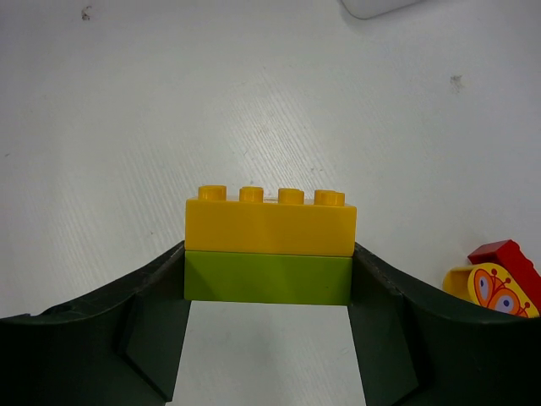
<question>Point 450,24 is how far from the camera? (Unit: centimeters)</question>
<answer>34.1 centimeters.</answer>
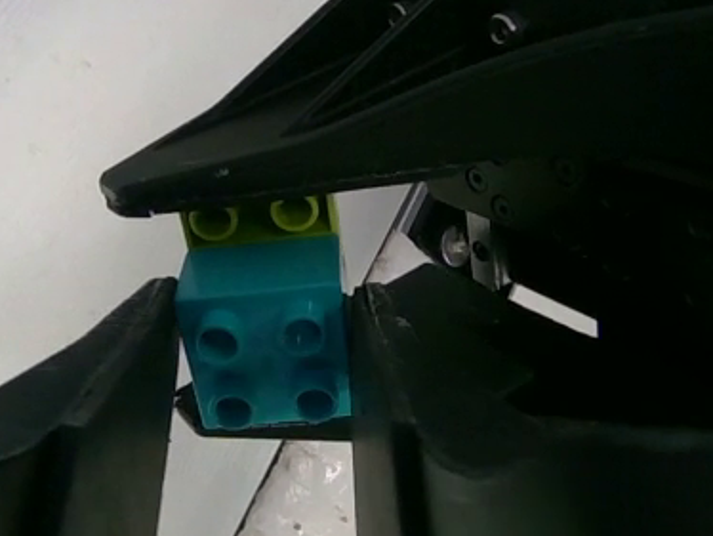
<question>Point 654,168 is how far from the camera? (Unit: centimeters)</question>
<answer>13.9 centimeters.</answer>
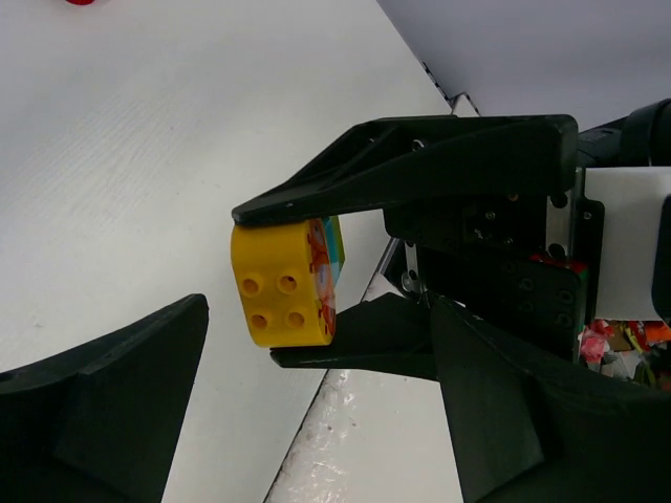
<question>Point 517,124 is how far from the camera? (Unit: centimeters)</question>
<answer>12.3 centimeters.</answer>
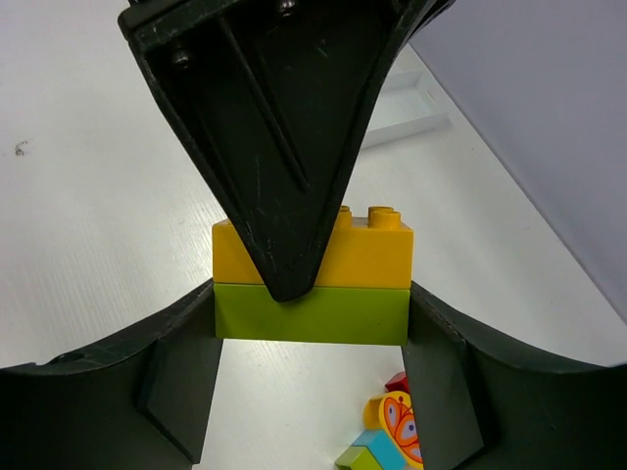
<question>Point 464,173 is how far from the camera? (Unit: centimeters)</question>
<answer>52.4 centimeters.</answer>
